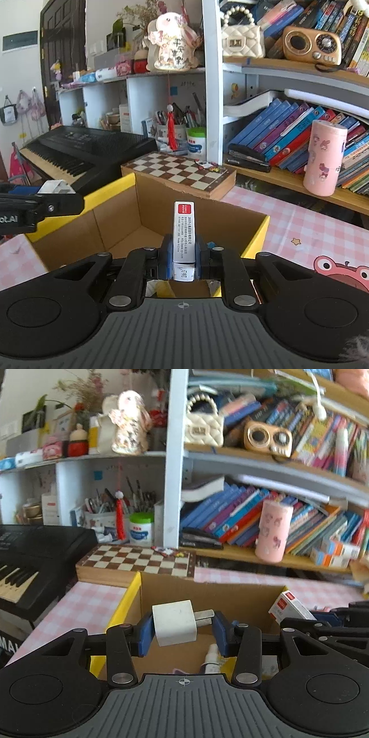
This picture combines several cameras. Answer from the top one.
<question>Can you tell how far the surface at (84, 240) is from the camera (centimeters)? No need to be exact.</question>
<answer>roughly 30cm</answer>
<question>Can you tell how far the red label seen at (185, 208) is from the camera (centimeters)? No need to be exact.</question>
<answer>roughly 15cm</answer>
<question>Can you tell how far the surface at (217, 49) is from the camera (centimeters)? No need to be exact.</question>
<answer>roughly 43cm</answer>
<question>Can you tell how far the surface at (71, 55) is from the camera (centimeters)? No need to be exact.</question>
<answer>roughly 133cm</answer>
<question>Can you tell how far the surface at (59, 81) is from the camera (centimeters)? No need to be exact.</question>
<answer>roughly 159cm</answer>
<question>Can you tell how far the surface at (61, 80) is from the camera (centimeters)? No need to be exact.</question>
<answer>roughly 155cm</answer>
